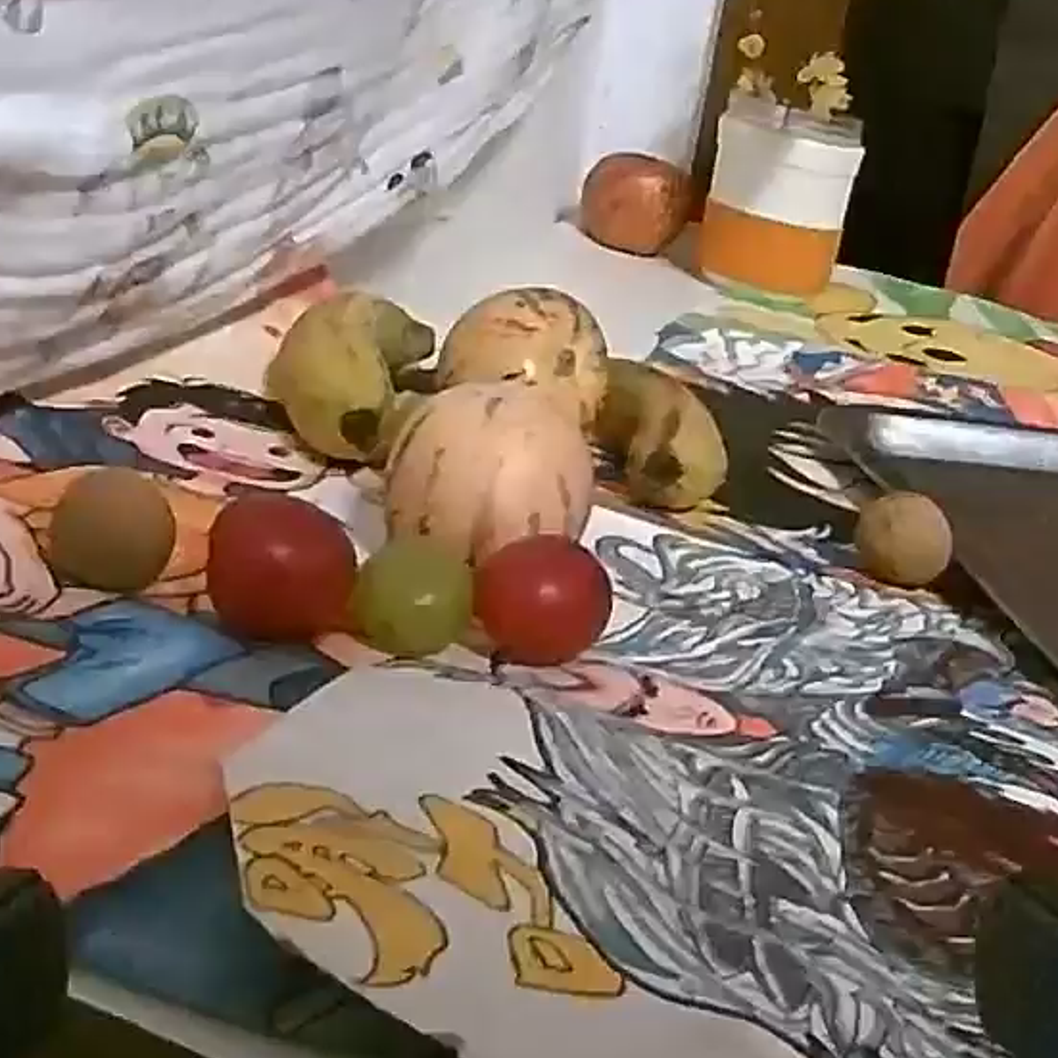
**Question:** In the real world, how wide is the cherry tomato at [544, 598] in millimeters? Leave out the unit.
**Answer:** 29

**Question:** Quick check: width of the brownish-green round fruit at [118, 529] in millimeters? Leave out the unit.
**Answer:** 28

**Question:** Estimate the distance from the camera to the cherry tomato at [544, 598]. I need it in millimeters. Leave out the unit.
**Answer:** 306

